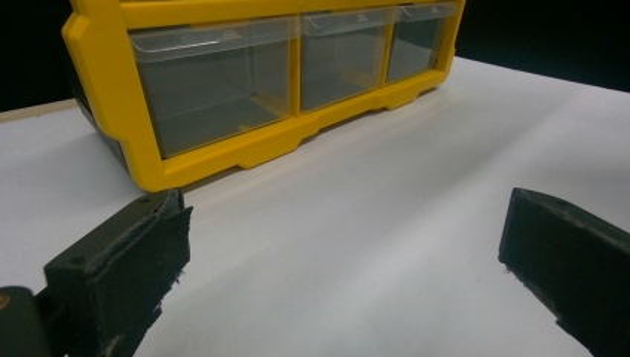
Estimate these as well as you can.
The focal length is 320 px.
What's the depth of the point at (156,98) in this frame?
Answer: roughly 0.196 m
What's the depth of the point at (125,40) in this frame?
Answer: roughly 0.163 m
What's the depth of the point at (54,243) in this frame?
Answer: roughly 0.191 m
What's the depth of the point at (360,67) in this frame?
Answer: roughly 0.317 m
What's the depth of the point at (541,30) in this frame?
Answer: roughly 0.505 m
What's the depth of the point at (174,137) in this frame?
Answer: roughly 0.218 m
